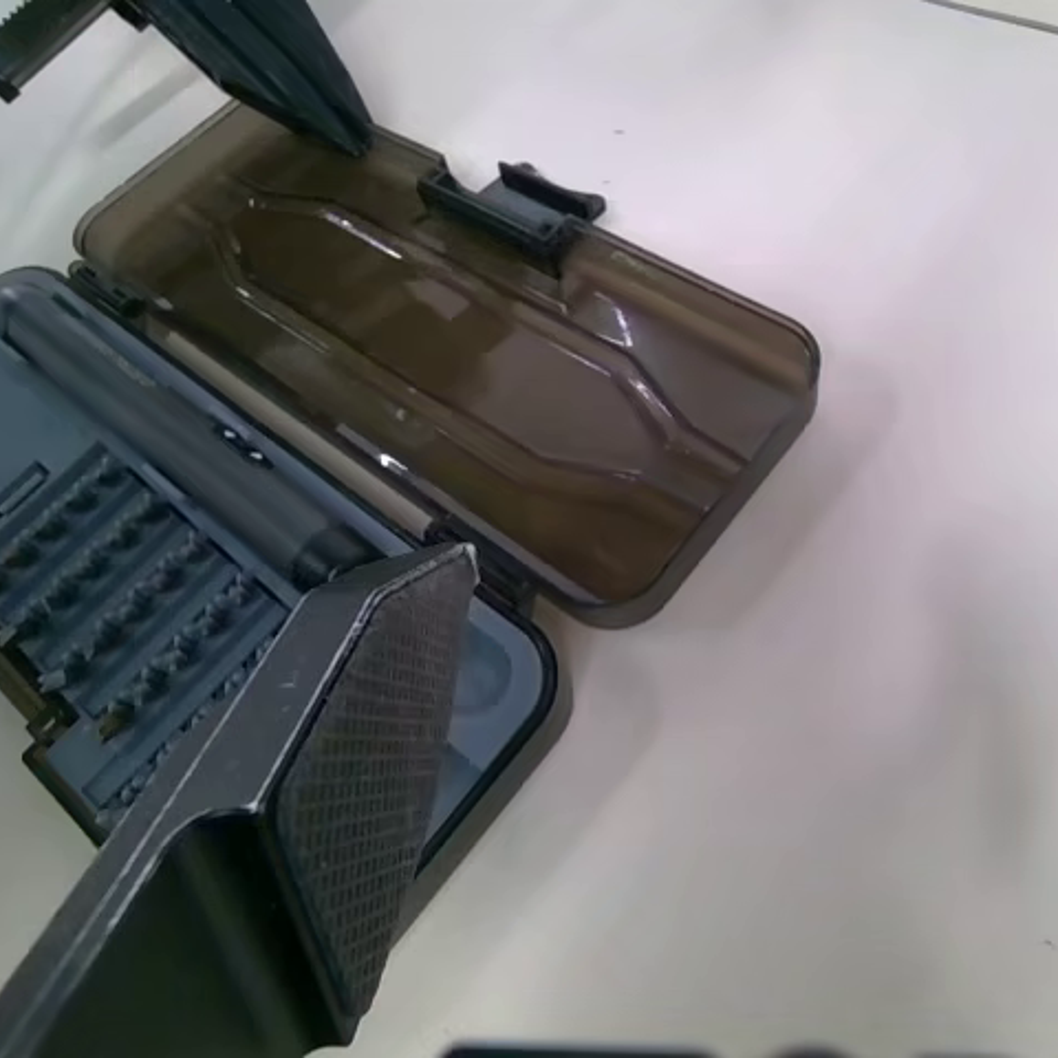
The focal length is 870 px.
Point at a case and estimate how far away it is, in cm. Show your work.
Location: (314, 364)
Edge pixels: (60, 799), (529, 167)
Apparent size = √((529 − 60)² + (799 − 167)²) = 787 px
Physical size ≈ 18.3 cm
Distance = focal length × physical size / apparent size = 870 × 18.3 / 787 = 20.2 cm
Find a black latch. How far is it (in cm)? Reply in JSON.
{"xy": [527, 210], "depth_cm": 23.1}
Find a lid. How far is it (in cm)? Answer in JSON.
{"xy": [583, 402], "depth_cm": 20.2}
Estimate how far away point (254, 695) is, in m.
0.07
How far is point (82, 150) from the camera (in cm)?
28.5
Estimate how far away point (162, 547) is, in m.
0.19
